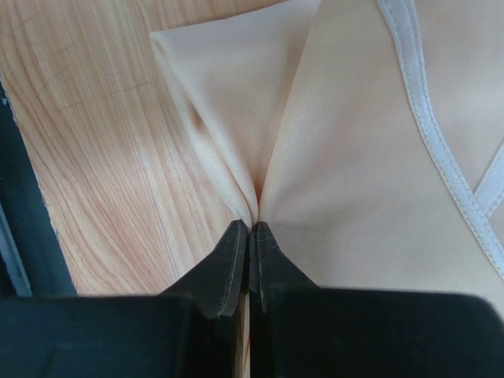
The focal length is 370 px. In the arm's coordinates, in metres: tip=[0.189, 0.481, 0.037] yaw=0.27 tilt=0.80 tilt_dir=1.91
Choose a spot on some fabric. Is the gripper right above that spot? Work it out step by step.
Fabric: at (298, 115)
Where the gripper would land: (249, 217)
Error right in the picture ≈ 0.022 m
Error up in the picture ≈ 0.045 m
Picture right, in the arm's axes = (cos(yaw), sin(yaw)) = (cos(0.27), sin(0.27)) = (0.964, 0.267)
Picture up, in the arm's axes = (-sin(yaw), cos(yaw)) = (-0.267, 0.964)
Move = error right · picture right + error up · picture up = 0.022 · (0.964, 0.267) + 0.045 · (-0.267, 0.964) = (0.009, 0.049) m
Target = tip + move = (0.189, 0.481) + (0.009, 0.049) = (0.198, 0.530) m
Distance to move = √(0.009² + 0.049²) = 0.050 m
Lined up (within 0.02 m)? 0.050 ≥ 0.02, so no
